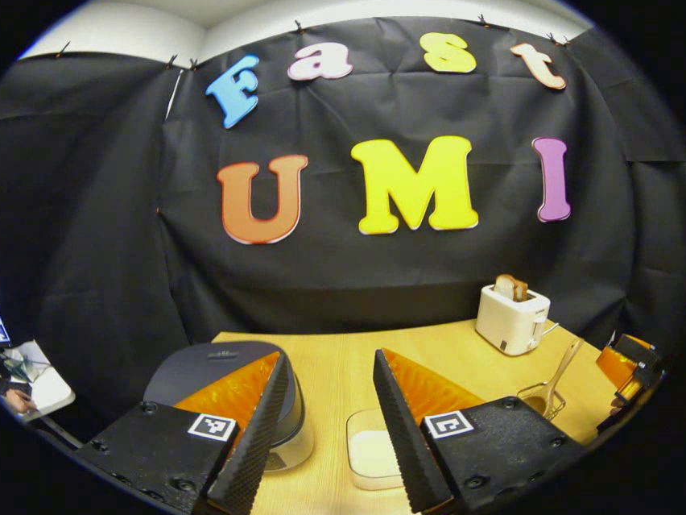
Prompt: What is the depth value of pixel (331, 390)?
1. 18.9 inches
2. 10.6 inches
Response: 1.

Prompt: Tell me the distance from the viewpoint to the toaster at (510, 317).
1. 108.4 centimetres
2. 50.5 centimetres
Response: 2.

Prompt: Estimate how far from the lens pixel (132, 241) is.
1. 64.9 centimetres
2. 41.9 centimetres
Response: 1.

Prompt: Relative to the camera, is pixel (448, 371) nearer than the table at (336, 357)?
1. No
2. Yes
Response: 2.

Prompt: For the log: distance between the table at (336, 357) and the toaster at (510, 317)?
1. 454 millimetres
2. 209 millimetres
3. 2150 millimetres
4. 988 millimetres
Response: 1.

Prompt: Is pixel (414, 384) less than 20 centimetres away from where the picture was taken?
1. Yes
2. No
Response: 1.

